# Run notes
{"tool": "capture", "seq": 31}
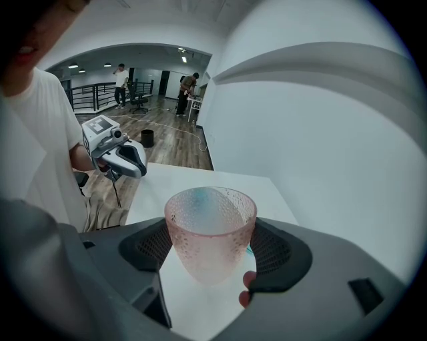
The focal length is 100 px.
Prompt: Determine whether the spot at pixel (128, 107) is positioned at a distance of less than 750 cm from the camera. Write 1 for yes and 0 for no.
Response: 1

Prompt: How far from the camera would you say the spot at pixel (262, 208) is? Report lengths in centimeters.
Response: The depth of the spot at pixel (262, 208) is 35.3 cm.

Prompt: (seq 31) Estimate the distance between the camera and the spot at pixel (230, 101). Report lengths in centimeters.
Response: The spot at pixel (230, 101) has a depth from the camera of 137.6 cm.

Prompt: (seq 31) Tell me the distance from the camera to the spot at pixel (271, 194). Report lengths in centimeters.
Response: The depth of the spot at pixel (271, 194) is 43.5 cm.

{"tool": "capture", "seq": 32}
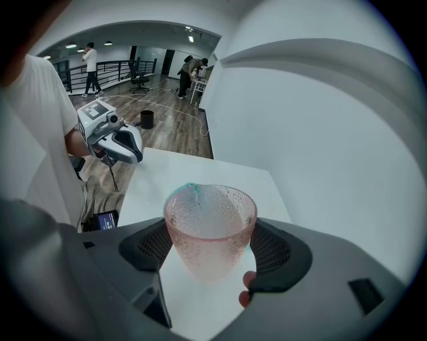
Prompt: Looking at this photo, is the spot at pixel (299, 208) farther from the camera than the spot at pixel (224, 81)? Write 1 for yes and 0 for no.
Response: 0

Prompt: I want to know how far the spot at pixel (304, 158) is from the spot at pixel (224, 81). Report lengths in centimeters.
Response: The Euclidean distance from the spot at pixel (304, 158) to the spot at pixel (224, 81) measures 224.7 cm.

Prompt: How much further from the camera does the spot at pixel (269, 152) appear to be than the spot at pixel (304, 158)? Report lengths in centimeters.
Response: The spot at pixel (269, 152) is farther from the camera than the spot at pixel (304, 158) by 21.7 cm.

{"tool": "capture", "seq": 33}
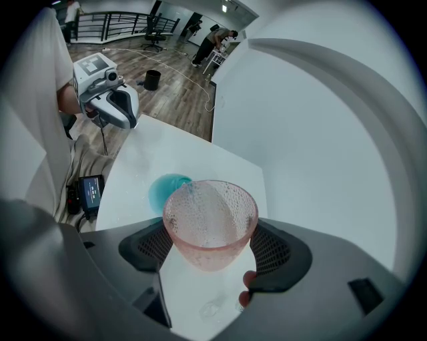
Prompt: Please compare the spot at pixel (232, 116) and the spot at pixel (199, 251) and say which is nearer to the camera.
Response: Comparing the spot at pixel (232, 116) and the spot at pixel (199, 251), the smaller distance from the camera belongs to the spot at pixel (199, 251).

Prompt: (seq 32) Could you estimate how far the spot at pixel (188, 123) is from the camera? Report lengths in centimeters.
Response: The spot at pixel (188, 123) lies at roughly 203.6 cm from the camera.

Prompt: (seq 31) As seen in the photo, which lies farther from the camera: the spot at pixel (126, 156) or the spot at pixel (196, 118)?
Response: Depth comparison of the spot at pixel (126, 156) and the spot at pixel (196, 118): the farther is the spot at pixel (196, 118).

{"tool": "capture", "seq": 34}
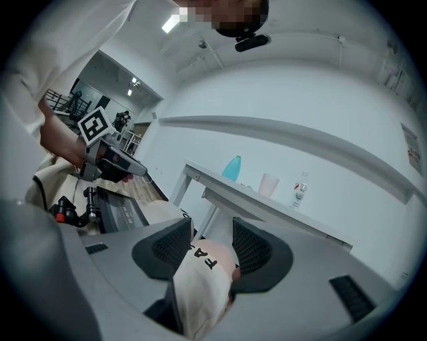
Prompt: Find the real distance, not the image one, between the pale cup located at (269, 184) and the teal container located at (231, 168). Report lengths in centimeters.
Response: A string stretched from the pale cup located at (269, 184) to the teal container located at (231, 168) would measure 19.5 cm.

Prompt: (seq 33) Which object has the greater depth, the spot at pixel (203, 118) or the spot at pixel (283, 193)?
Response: Of the spot at pixel (203, 118) and the spot at pixel (283, 193), the camera is farther from the spot at pixel (203, 118).

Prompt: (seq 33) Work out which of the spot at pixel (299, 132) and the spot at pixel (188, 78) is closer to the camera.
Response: Looking at the spot at pixel (299, 132) and the spot at pixel (188, 78), the camera sits closer to the spot at pixel (299, 132).

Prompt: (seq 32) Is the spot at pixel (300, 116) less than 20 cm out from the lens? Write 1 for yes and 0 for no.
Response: 0

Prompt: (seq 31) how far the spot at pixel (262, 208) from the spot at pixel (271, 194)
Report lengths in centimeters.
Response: Straight-line distance, the spot at pixel (262, 208) to the spot at pixel (271, 194): 12.4 cm.

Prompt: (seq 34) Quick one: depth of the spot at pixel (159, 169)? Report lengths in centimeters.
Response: Along the camera's viewing axis, the spot at pixel (159, 169) is 197.7 cm out.

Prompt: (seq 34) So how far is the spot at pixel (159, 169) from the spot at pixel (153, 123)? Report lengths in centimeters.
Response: The estimated distance from the spot at pixel (153, 123) to the spot at pixel (159, 169) is 178.5 cm.

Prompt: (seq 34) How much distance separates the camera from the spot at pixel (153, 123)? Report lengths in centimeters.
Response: The distance between the camera and the spot at pixel (153, 123) comes out to 278.9 cm.

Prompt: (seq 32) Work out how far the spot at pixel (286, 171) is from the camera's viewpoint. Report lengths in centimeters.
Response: The z-distance from the camera to the spot at pixel (286, 171) is 48.8 cm.

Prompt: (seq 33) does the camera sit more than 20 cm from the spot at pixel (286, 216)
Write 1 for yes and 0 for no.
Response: 1

